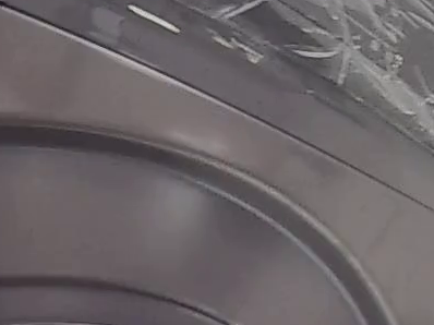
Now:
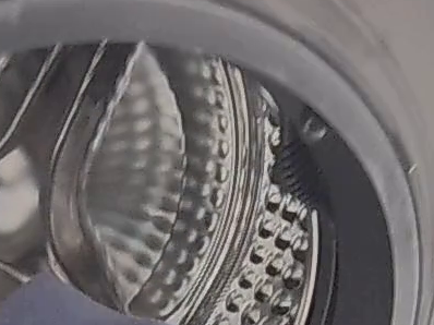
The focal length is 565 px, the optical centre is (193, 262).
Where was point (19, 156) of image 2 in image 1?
out of view
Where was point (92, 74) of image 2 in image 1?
hidden
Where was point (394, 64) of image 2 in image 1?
out of view
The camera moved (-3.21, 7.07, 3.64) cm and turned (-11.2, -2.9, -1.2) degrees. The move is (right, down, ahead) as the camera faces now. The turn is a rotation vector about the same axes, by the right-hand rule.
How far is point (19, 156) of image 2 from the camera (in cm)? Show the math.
Match in image 1: out of view, so can't triangulate
Depth by eye ≈ 42.3 cm
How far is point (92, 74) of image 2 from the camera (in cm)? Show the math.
Match in image 1: hidden, so can't triangulate
Depth by eye ≈ 43.8 cm
